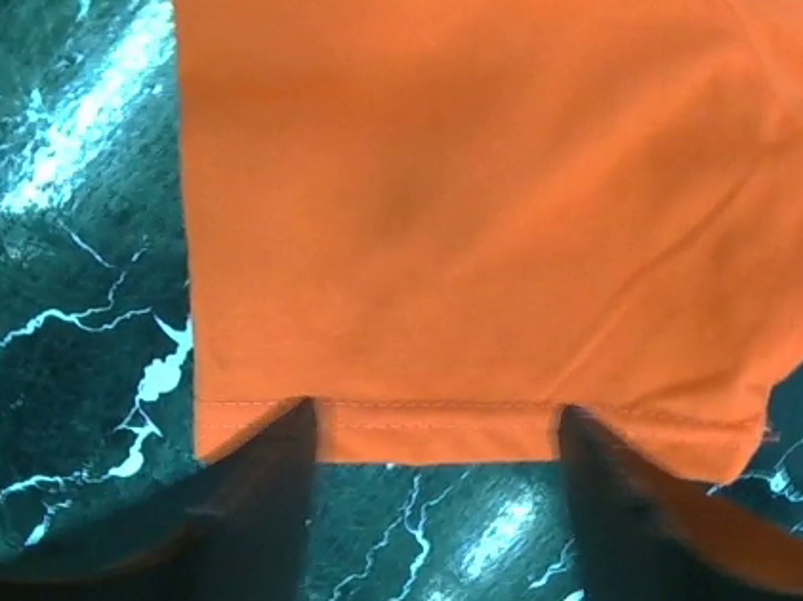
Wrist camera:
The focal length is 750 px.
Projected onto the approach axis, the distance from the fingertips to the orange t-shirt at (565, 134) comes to 7.1 centimeters.
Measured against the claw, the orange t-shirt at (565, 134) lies right.
